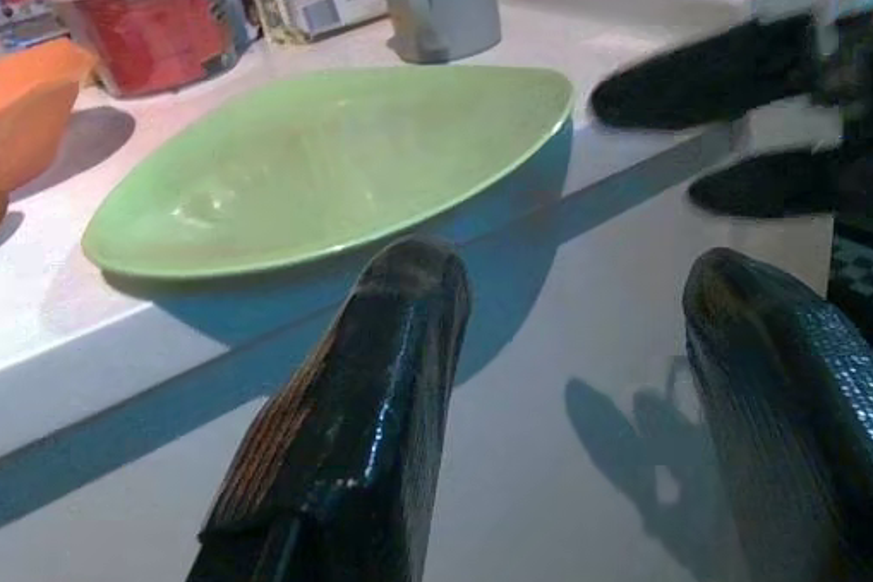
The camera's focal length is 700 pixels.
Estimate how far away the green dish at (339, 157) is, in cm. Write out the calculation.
Real size: about 21.9 cm
Edge pixels: (86, 230), (571, 91)
Size in the image = sqrt((571 - 86)^2 + (230 - 91)^2) = 505 px
Depth = focal length * real size / size in the image = 700 * 21.9 / 505 = 30.4 cm
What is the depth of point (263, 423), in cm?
6.6
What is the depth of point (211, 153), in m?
0.369
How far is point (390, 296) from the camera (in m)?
0.078
